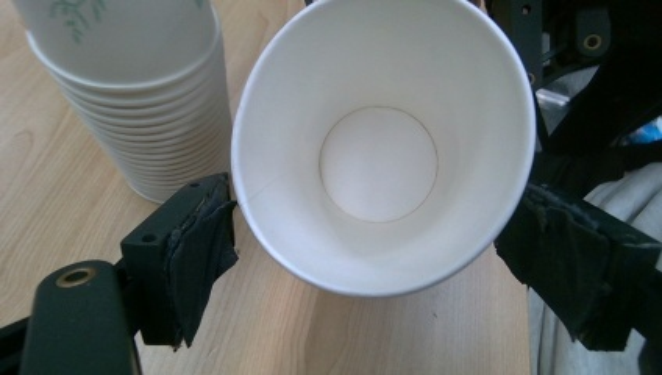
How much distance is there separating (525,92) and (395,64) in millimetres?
41

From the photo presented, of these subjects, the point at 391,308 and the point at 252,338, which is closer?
the point at 252,338

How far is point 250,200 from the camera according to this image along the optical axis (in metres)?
0.083

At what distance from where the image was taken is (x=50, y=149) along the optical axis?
21.8 cm

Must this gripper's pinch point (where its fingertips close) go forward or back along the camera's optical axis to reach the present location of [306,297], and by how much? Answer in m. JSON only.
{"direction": "forward", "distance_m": 0.088}

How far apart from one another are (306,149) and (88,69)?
8.5cm

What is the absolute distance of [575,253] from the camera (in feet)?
0.242

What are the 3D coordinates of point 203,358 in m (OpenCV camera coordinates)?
(-0.067, 0.090, 0.178)

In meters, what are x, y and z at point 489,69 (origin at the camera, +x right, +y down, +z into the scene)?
(0.036, -0.027, 0.077)

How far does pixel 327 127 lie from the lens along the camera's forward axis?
12.5 cm

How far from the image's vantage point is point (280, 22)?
0.310m

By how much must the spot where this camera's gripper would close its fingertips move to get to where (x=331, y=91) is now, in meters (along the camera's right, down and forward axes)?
(-0.009, -0.041, 0.003)

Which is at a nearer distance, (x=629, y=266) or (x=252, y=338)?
(x=629, y=266)

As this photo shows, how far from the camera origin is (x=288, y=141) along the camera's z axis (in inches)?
4.45

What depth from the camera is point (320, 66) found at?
0.108 meters

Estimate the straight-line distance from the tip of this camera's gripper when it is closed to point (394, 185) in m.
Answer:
0.021

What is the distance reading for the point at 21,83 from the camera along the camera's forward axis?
0.237m

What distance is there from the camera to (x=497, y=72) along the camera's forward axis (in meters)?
0.076

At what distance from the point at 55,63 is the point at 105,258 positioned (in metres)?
0.113

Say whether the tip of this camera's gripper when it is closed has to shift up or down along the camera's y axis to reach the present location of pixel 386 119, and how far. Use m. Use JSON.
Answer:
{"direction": "up", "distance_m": 0.033}

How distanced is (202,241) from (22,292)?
171 millimetres

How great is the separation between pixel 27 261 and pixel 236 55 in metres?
0.201

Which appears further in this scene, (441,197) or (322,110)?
(322,110)

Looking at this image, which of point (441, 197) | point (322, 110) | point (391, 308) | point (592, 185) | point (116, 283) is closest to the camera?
point (116, 283)

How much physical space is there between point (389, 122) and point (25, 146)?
0.236 m

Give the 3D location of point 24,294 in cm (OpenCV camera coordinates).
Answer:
(-16.2, 5.6, 17.8)

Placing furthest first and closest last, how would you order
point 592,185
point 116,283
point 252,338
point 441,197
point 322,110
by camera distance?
point 592,185, point 252,338, point 322,110, point 441,197, point 116,283
